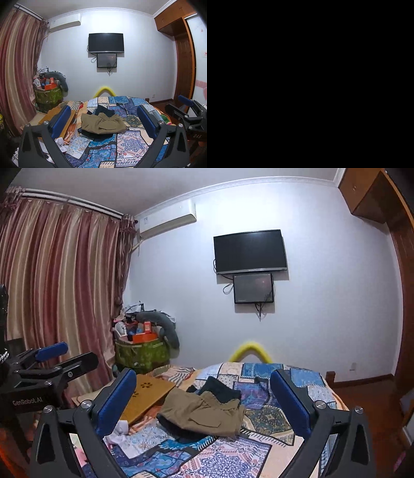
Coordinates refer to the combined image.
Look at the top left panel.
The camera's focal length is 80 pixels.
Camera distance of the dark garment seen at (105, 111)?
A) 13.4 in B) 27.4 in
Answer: B)
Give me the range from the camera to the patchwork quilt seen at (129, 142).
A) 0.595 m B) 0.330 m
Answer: B)
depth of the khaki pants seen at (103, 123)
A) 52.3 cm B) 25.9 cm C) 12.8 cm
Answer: A)
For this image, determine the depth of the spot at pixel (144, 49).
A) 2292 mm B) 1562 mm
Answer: B)
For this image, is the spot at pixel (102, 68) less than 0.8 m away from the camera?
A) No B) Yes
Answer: A)
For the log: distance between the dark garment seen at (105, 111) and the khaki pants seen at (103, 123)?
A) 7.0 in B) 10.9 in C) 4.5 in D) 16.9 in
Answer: A)
